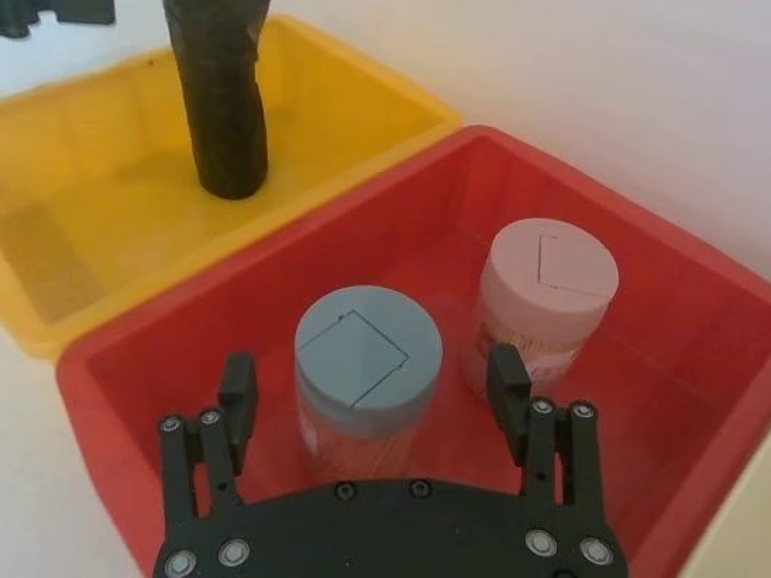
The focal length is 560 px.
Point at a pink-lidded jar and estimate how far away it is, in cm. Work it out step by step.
Position in the image: (546, 288)
Endpoints: (479, 294), (593, 331)
Span in pixels = sqrt((593 - 479)^2 + (331 - 294)^2) = 120 px
True span ≈ 4.7 cm
Depth = focal length * true span / span in pixels = 560 * 4.7 / 120 = 21.9 cm
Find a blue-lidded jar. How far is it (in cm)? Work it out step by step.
Position in the image: (367, 360)
Endpoints: (296, 383), (434, 383)
Span in pixels = 434 - 296 = 138 px
True span ≈ 4.6 cm
Depth = focal length * true span / span in pixels = 560 * 4.6 / 138 = 18.7 cm
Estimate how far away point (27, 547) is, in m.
0.225
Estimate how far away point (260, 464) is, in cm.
25.8
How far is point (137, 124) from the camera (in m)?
0.384
